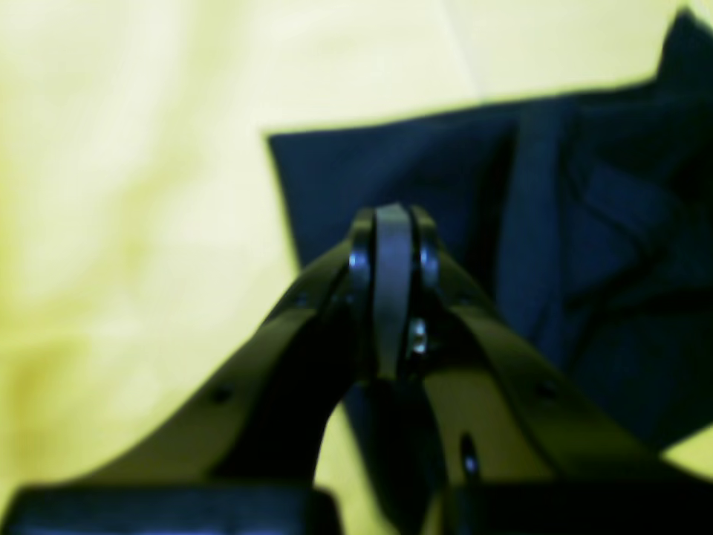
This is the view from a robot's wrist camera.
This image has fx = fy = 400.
camera depth of the point at (326, 160) ... 186 millimetres
camera depth of the point at (226, 149) ... 179 millimetres
camera depth of the point at (97, 427) ... 146 millimetres
camera depth of the point at (173, 41) ... 188 millimetres
camera depth of the point at (648, 100) ... 229 millimetres
camera depth of the point at (183, 200) ... 170 millimetres
